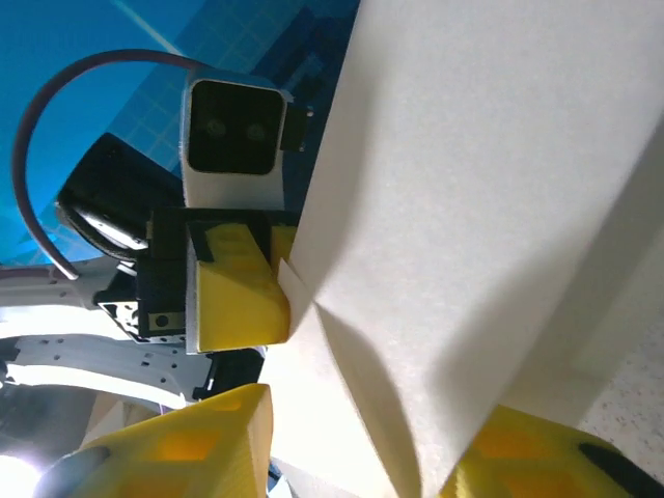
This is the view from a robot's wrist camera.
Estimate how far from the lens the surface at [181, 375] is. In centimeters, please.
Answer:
It's about 43.3 cm away.
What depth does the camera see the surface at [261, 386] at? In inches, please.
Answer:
3.5 in from the camera.
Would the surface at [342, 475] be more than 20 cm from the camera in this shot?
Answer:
No.
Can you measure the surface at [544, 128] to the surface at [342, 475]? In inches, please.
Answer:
The distance is about 3.8 in.
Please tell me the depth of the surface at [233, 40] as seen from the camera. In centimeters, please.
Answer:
Roughly 64.0 cm from the viewpoint.
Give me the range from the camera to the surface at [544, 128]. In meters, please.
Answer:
It's 0.060 m away.
